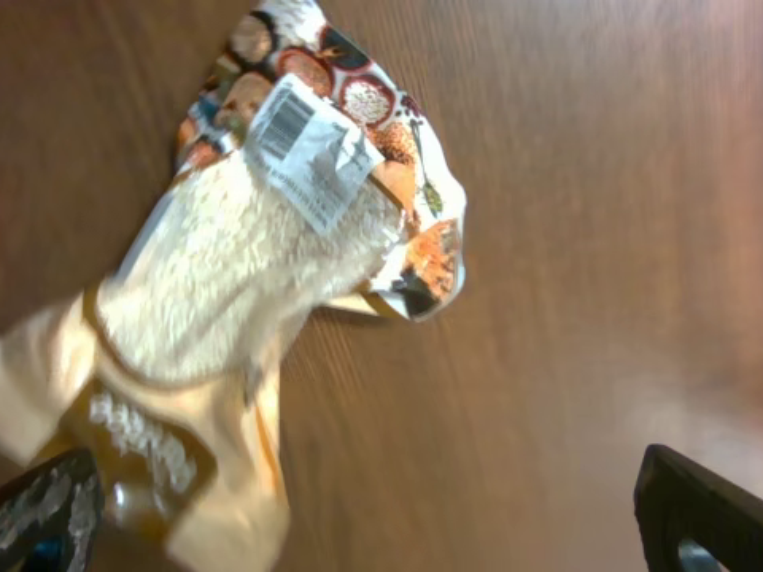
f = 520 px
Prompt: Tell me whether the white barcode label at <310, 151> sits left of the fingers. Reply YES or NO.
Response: YES.

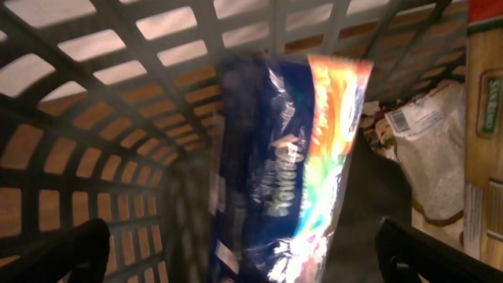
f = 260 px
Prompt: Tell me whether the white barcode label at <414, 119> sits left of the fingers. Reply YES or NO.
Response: NO.

